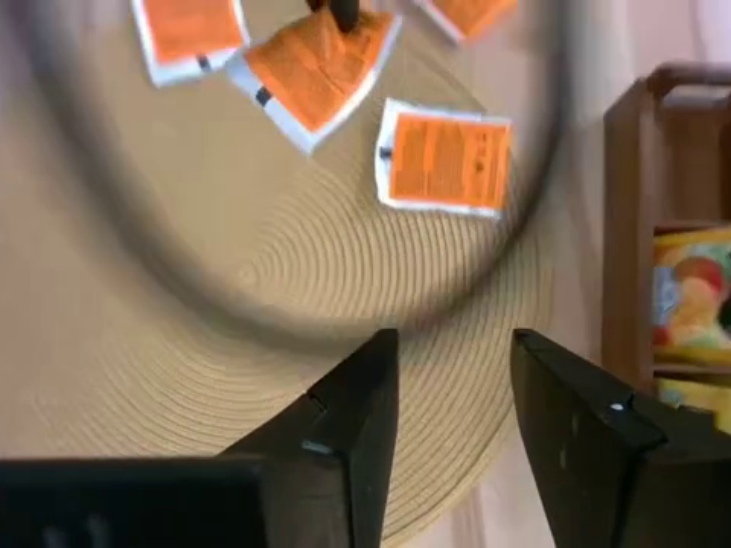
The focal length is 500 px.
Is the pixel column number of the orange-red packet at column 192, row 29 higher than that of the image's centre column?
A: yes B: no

B

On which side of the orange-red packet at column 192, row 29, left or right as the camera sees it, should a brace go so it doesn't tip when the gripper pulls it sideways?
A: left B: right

B

